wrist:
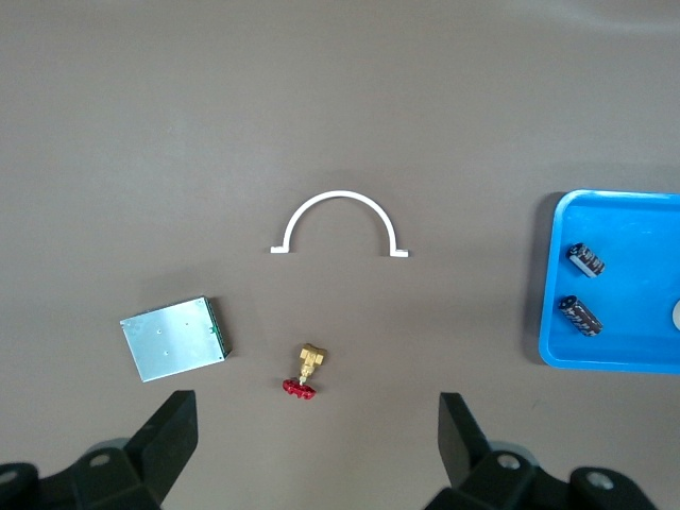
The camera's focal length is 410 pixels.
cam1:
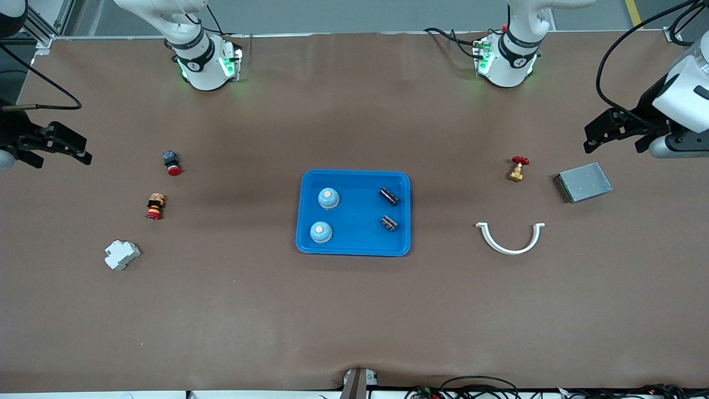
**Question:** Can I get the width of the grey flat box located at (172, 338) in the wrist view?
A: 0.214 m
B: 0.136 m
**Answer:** B

